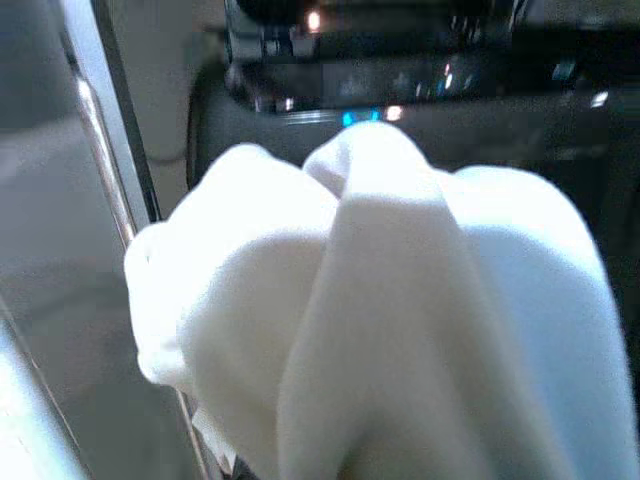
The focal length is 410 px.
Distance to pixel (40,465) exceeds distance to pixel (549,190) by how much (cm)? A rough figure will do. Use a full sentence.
Taking pixel (549,190) as the reference, pixel (40,465) is farther away by 11 centimetres.
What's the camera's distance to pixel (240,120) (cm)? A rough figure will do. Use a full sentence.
In camera coordinates, pixel (240,120) has a depth of 31 centimetres.
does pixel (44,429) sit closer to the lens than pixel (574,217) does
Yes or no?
No.
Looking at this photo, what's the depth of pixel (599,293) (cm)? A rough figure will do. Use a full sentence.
The range from the camera to pixel (599,293) is 7 centimetres.
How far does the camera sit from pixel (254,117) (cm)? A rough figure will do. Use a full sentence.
The distance from the camera to pixel (254,117) comes out to 31 centimetres.
